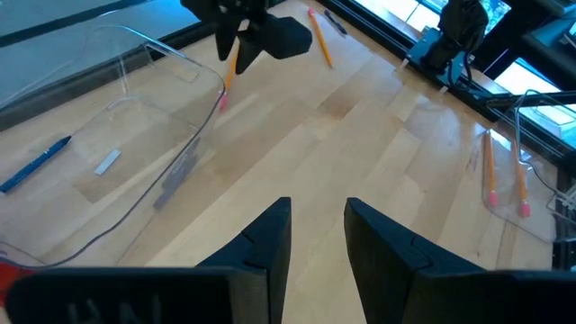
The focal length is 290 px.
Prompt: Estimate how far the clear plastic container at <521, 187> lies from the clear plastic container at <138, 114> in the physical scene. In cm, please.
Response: 67.8 centimetres.

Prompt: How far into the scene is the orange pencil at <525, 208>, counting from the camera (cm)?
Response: 51.9 centimetres.

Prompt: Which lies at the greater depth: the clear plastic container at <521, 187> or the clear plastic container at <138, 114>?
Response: The clear plastic container at <521, 187>.

